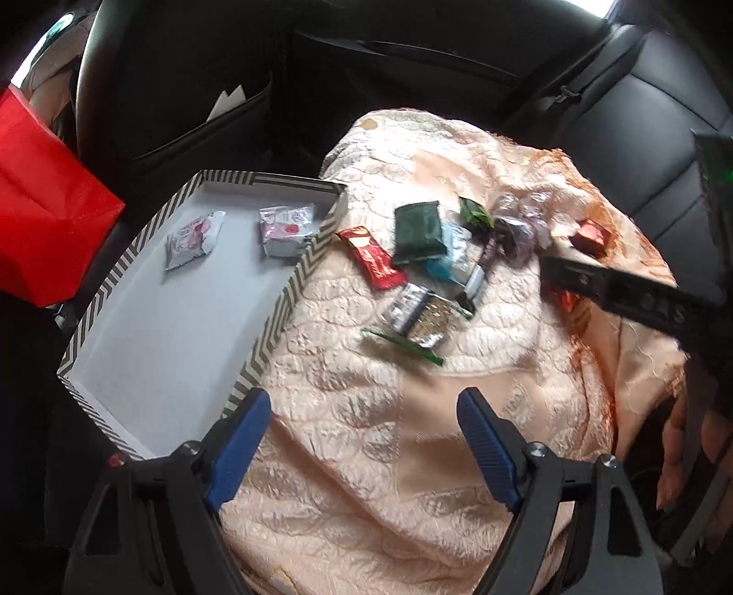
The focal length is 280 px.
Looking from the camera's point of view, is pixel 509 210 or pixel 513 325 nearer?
pixel 513 325

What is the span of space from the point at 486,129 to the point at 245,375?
2.583 feet

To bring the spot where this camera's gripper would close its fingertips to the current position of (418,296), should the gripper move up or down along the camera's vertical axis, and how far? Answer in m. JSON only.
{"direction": "up", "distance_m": 0.049}

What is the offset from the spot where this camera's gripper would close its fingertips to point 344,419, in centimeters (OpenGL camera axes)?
(-1.2, -3.9, -5.7)

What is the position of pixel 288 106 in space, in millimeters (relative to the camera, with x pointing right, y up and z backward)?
(-203, 575, -603)

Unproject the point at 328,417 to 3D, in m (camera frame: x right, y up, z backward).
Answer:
(-0.023, -0.072, -0.186)

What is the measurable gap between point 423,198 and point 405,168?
6.4 centimetres

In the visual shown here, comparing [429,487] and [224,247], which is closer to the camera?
[429,487]

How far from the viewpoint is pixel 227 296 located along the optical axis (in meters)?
0.248

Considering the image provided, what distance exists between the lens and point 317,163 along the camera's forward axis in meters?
0.765

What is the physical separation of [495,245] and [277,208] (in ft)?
0.801

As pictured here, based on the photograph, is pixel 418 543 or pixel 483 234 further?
pixel 483 234

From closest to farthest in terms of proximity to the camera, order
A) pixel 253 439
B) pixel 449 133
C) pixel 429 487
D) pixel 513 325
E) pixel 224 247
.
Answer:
1. pixel 253 439
2. pixel 429 487
3. pixel 513 325
4. pixel 224 247
5. pixel 449 133

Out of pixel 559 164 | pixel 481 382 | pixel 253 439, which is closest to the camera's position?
pixel 253 439

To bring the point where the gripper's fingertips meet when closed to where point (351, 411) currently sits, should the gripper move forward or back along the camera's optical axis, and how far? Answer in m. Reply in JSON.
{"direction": "forward", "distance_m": 0.059}

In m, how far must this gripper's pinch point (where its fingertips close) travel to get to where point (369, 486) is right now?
0.085

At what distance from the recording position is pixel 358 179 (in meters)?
0.355

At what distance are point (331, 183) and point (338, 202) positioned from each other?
0.115 ft

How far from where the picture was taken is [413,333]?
0.200 metres

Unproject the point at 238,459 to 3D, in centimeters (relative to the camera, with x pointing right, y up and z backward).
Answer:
(-4.0, -4.7, -7.6)

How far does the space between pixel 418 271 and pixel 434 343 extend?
0.284 feet

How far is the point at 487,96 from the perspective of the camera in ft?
1.644

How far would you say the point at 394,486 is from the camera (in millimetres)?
169

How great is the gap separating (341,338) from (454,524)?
0.586 feet

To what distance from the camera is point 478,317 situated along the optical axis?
0.775 ft

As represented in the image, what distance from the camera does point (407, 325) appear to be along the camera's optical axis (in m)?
0.203

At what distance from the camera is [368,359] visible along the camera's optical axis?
20.7 cm
